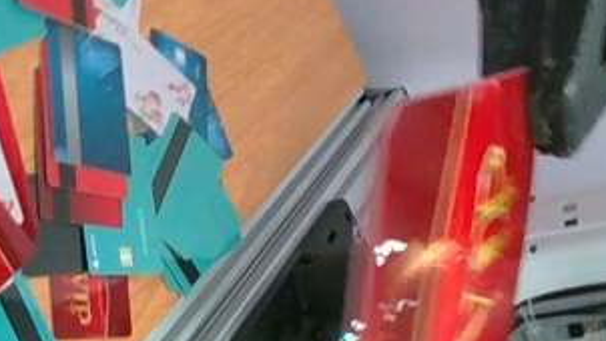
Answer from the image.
Prompt: How wide should I open the fingers to get around the red VIP card located at (87,303), in centimeters?
Response: 3.4

